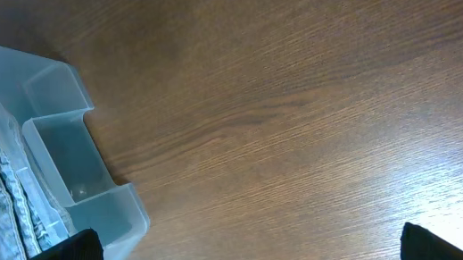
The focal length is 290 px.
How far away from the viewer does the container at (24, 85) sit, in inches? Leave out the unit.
14.4
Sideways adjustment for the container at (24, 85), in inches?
10.8 to the left
